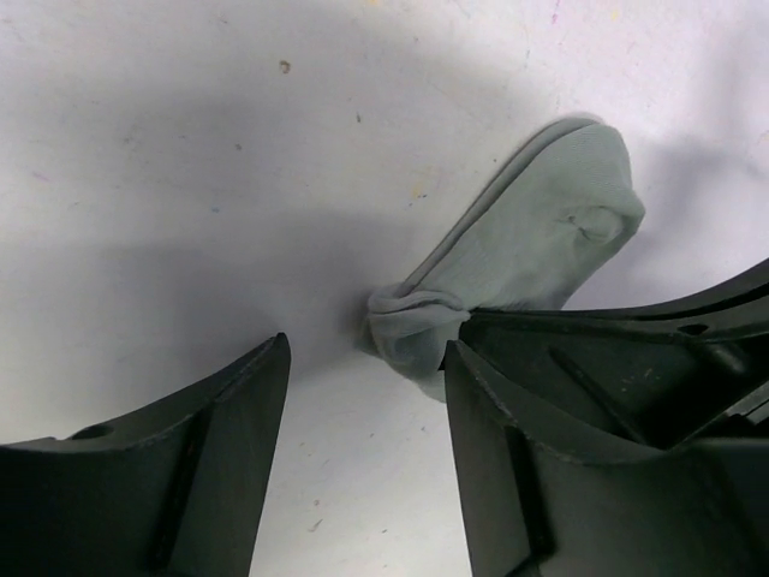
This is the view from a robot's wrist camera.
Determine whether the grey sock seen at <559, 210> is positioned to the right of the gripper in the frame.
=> Yes
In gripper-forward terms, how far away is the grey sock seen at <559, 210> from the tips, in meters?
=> I'd say 0.065 m.
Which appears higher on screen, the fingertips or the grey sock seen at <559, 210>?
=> In the image, the grey sock seen at <559, 210> appears higher than the fingertips.
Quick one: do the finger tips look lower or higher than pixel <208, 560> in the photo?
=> In the photo, the finger tips appear higher than pixel <208, 560>.
